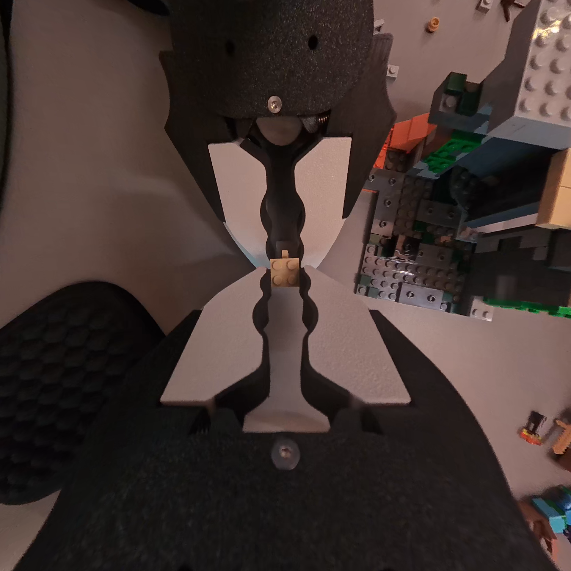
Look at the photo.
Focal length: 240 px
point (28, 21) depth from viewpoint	7.2 inches
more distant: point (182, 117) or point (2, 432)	point (2, 432)
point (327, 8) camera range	3.2 inches
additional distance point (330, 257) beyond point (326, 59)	4.0 inches
